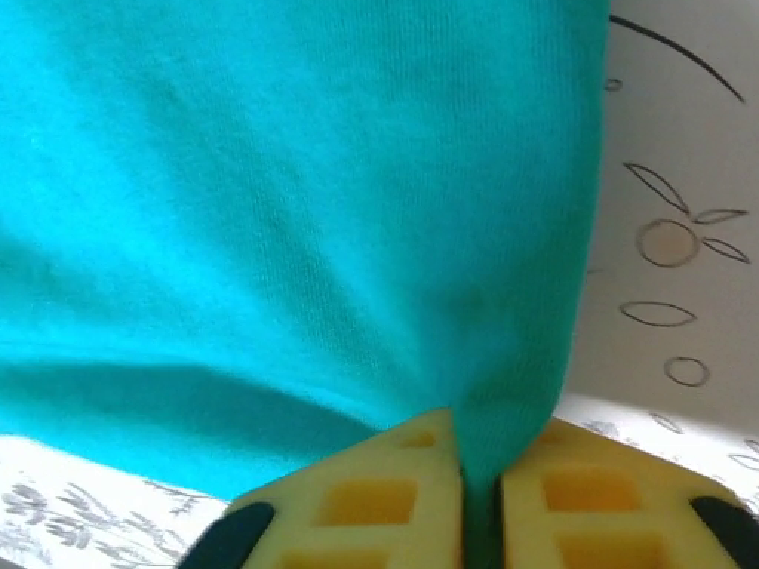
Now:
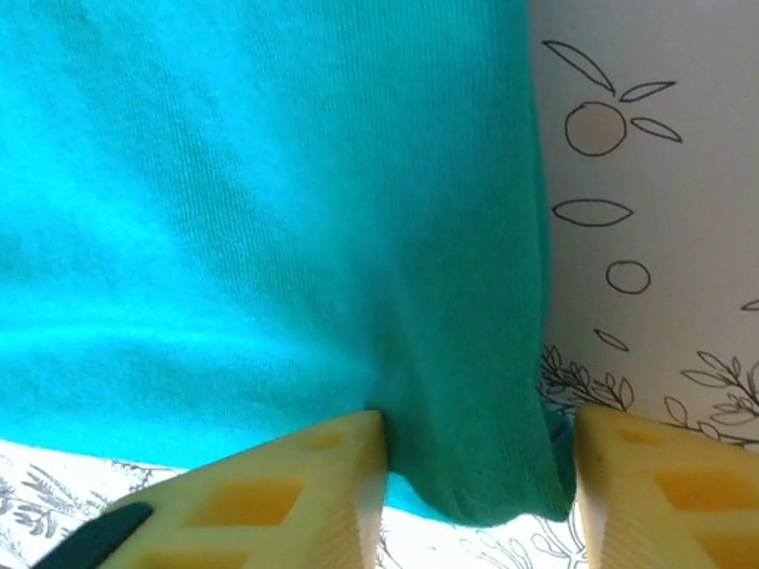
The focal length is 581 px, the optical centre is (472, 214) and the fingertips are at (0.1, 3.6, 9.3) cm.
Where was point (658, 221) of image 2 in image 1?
[720, 327]
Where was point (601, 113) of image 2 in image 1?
[674, 231]
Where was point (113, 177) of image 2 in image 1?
[194, 242]
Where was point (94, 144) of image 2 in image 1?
[176, 212]
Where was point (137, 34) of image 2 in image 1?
[224, 114]
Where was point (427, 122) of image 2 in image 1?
[501, 226]
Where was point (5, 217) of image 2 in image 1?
[75, 256]
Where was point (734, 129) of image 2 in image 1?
out of view
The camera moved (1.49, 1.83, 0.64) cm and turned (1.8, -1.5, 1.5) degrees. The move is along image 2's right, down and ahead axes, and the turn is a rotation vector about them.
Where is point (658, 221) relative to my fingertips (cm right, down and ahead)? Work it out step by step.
Same point in image 1: (720, 327)
Lens distortion: small
Corrected for the turn = (720, 327) rotated by (-1.8, 1.5, -1.5) degrees = (743, 341)
Parallax in y = 341 - 221 = 120 px
Pixels from centre = 341 - 214 = 127 px
Depth = (focal length · move down - pixels from centre · move ahead) / parallax = (581 · 1.83 - 127 · 0.64) / 120 = (1063.23 - 81.28) / 120 = 981.95 / 120 = 8.2 cm
Right of the camera = (x - centre x) · depth / focal length = (658 - 472) · 8.2 / 581 = 2.6 cm
Down from the camera = (y - centre y) · depth / focal length = (221 - 214) · 8.2 / 581 = 0.1 cm
From the fingertips = (right, down, depth) - fingertips = (2.6, 0.1, 8.2) - (0.1, 3.6, 9.3) = (2.5, -3.5, -1.1) cm
Would closing now pinch that exact spot? no
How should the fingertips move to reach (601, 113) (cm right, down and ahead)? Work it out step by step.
Same point in image 1: (674, 231)
Lens distortion: small
Corrected for the turn = (674, 231) rotated by (-1.8, 1.5, -1.5) degrees = (692, 244)
Parallax in y = 244 - 113 = 131 px
Pixels from centre = 244 - 214 = 30 px
Depth = (focal length · move down - pixels from centre · move ahead) / parallax = (581 · 1.83 - 30 · 0.64) / 131 = (1063.23 - 19.2) / 131 = 1044.03 / 131 = 8.0 cm
Right of the camera = (x - centre x) · depth / focal length = (601 - 472) · 8.0 / 581 = 1.8 cm
Down from the camera = (y - centre y) · depth / focal length = (113 - 214) · 8.0 / 581 = -1.4 cm
From the fingertips = (right, down, depth) - fingertips = (1.8, -1.4, 8.0) - (0.1, 3.6, 9.3) = (1.7, -5.0, -1.3) cm
Would closing now pinch that exact spot? no
